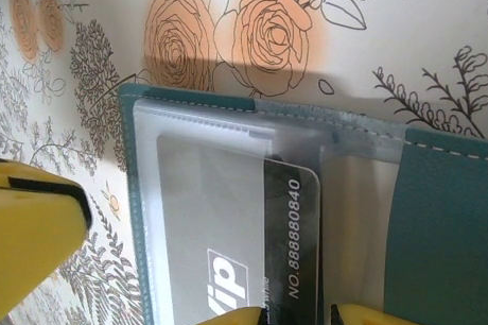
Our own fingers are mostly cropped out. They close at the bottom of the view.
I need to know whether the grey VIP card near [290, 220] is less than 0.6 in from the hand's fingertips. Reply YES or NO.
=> NO.
